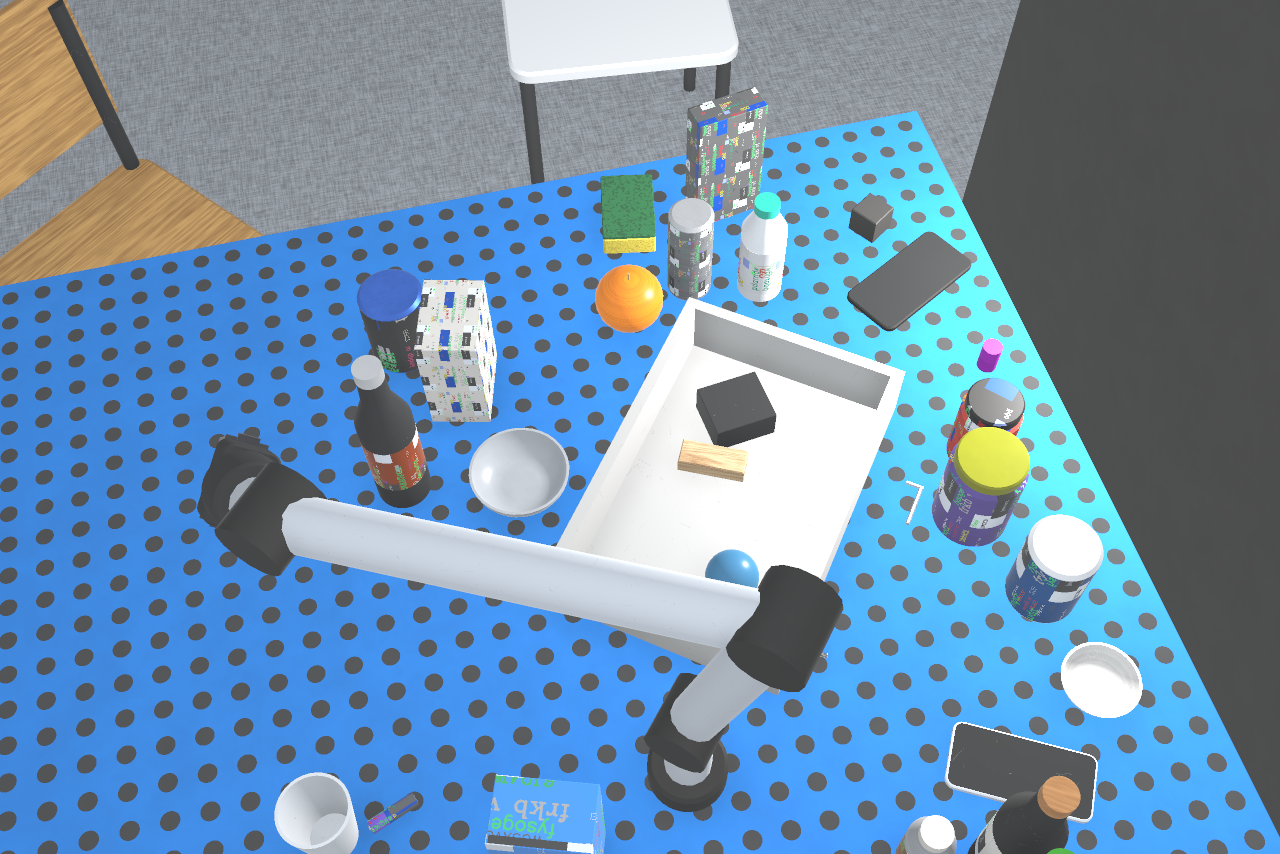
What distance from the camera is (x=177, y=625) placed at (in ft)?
4.568

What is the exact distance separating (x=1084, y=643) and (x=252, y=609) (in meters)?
0.865

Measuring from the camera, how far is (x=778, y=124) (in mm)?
3030

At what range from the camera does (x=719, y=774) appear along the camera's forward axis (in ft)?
4.155

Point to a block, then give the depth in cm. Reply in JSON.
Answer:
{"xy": [713, 460], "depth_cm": 146.5}

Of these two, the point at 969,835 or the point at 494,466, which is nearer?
the point at 969,835

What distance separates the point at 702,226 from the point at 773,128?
1.606m

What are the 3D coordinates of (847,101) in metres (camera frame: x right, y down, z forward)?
(0.482, -0.756, 3.067)

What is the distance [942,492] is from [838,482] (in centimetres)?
12.5

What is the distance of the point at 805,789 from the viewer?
4.243 feet

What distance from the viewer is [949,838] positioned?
1.166 m

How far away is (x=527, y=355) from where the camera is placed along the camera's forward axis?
5.158 feet

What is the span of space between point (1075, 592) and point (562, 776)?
0.542 metres

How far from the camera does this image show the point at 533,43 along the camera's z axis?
2.517m

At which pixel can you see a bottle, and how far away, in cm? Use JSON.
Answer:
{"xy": [389, 437], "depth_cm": 134.4}

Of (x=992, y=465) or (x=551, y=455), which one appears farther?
(x=551, y=455)

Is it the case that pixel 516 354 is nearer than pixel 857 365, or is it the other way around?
pixel 857 365

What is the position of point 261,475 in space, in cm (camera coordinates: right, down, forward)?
(-29.0, 3.7, 101.4)

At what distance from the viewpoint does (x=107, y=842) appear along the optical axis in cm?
127.3
